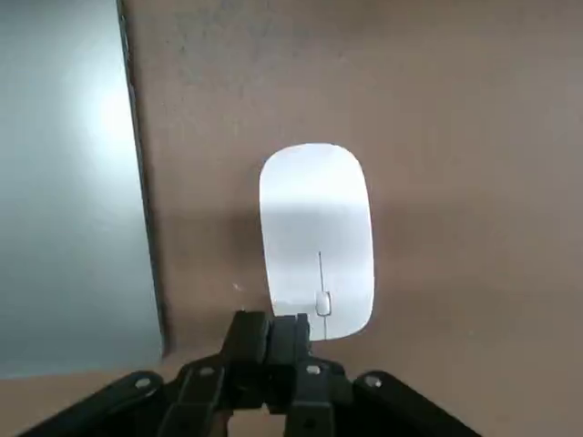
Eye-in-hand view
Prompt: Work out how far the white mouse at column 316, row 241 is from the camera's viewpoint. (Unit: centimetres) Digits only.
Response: 19.4

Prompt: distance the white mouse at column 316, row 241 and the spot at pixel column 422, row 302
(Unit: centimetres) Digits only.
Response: 7.8

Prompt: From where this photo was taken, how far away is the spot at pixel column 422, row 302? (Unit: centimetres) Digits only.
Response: 21.3

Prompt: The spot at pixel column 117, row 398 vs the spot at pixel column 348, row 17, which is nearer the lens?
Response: spot at pixel column 117, row 398

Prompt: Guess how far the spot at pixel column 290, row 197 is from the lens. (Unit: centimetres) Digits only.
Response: 19.0

